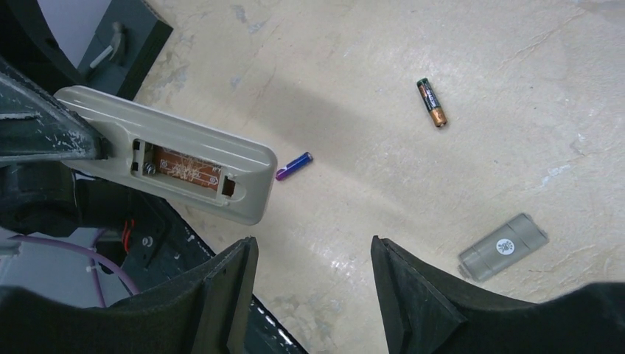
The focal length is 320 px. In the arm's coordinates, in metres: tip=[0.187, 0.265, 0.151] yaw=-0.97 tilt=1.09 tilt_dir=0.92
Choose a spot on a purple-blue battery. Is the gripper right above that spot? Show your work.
Purple-blue battery: at (304, 158)
Where the gripper would land: (400, 240)
Offset right in the picture: about -0.087 m
Offset up in the picture: about 0.079 m
Picture right, in the arm's axes = (cos(yaw), sin(yaw)) = (cos(-0.97), sin(-0.97)) = (0.565, -0.825)
Picture up, in the arm's axes = (-sin(yaw), cos(yaw)) = (0.825, 0.565)
Move = offset right * picture right + offset up * picture up = -0.087 * (0.565, -0.825) + 0.079 * (0.825, 0.565) = (0.016, 0.116) m
Target = tip + move = (0.187, 0.265) + (0.016, 0.116) = (0.203, 0.381) m
Length of the move = sqrt(0.016^2 + 0.116^2) = 0.117 m
Lined up (within 0.02 m)? 0.117 >= 0.02, so no
